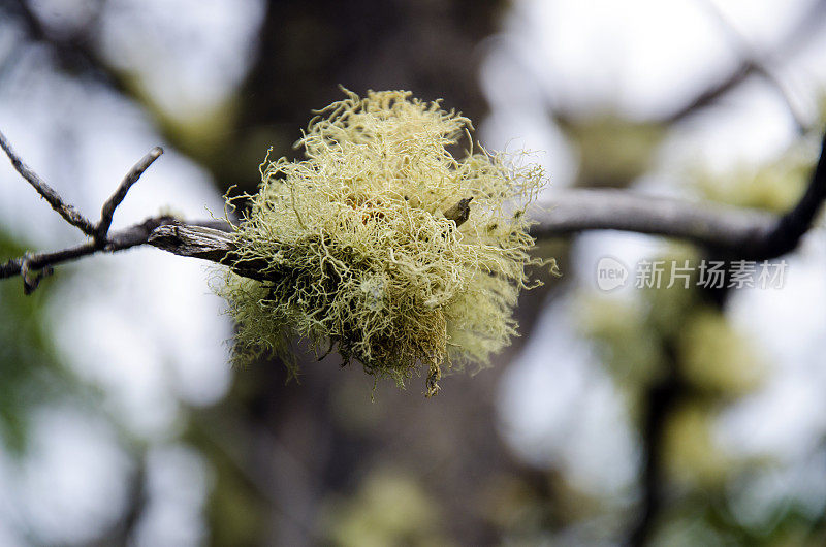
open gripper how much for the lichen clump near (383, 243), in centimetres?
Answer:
7.6
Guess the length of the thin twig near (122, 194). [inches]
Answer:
0.9
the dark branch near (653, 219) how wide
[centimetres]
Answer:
1.0
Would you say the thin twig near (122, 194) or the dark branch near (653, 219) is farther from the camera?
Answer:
dark branch
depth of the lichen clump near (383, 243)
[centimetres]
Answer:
20.5
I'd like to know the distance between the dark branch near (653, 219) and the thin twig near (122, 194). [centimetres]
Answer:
14.5
